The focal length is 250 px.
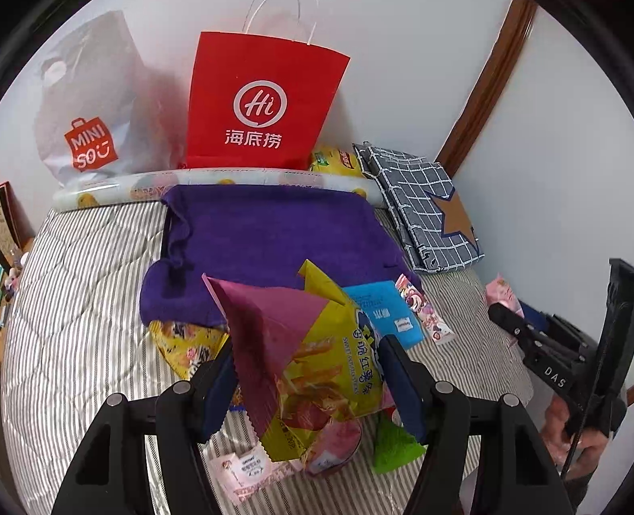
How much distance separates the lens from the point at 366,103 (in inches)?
19.33

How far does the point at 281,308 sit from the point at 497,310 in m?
0.194

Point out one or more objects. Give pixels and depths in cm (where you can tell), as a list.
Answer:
- red paper bag (264,104): 33.3 cm
- bed (75,301)
- yellow sweet-potato chip bag (325,366): 9.0 cm
- purple towel (272,241): 35.2 cm

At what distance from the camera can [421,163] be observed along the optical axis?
570 millimetres

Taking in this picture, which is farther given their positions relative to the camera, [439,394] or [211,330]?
[211,330]

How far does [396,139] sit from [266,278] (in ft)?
1.727

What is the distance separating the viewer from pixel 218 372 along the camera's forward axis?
0.076m

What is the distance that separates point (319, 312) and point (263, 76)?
1.191 feet

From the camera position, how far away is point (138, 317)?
21.9cm

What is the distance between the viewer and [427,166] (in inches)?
22.29

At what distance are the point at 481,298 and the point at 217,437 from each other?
21.24 inches

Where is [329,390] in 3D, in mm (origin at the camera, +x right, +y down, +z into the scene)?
(5, 53, 88)

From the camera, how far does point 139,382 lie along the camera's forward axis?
17.5 centimetres

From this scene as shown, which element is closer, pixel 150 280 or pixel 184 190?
pixel 150 280

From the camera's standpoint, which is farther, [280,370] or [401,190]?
[401,190]

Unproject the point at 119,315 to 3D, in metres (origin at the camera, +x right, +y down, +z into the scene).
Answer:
(-0.225, 0.062, 0.209)

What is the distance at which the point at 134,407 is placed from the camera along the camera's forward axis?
5.5 centimetres

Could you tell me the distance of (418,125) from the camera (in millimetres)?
567
